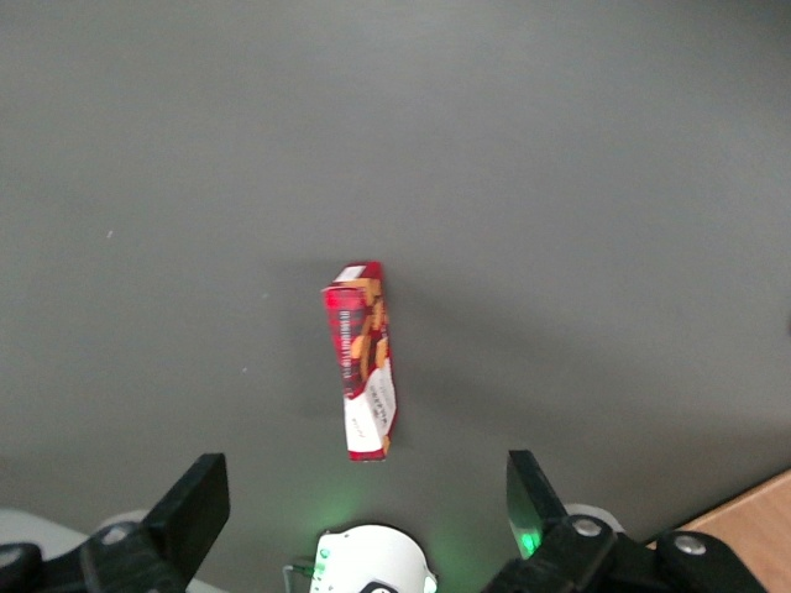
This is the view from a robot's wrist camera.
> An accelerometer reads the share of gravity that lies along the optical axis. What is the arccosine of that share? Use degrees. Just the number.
19
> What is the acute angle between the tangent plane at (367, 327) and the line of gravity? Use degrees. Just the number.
9
